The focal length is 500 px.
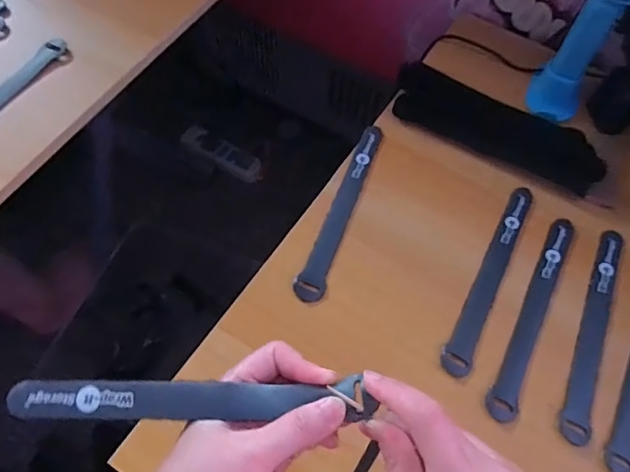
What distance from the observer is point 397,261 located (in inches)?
17.69

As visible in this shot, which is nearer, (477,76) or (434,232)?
(434,232)

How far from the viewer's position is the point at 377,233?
46.3cm

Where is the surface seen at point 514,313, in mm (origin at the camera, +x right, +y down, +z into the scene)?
(170, 66, 421)

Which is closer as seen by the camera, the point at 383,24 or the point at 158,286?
the point at 383,24

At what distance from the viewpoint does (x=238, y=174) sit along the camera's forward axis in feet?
3.507

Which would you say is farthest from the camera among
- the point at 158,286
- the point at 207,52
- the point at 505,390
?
the point at 207,52

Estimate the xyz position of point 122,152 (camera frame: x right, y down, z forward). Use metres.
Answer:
(-0.325, -0.141, 0.860)

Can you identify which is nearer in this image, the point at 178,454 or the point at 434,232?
the point at 178,454

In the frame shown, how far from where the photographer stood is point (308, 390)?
0.274 metres

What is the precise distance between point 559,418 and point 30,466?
76.7 centimetres

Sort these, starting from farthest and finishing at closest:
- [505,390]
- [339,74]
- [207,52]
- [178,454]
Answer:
1. [207,52]
2. [339,74]
3. [505,390]
4. [178,454]

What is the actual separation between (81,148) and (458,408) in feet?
2.280

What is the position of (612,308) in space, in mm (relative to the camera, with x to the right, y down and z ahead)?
(260, 64, 428)

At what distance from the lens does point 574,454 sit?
36.8 centimetres

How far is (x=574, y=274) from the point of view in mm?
443

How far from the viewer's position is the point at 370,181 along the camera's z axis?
1.609 feet

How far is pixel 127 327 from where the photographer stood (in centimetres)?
84.4

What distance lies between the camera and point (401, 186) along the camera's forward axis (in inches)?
19.39

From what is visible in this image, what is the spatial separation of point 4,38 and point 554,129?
56.5 cm

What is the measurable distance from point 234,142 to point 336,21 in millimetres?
359

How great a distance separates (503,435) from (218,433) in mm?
231

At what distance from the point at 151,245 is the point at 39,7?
0.431 metres
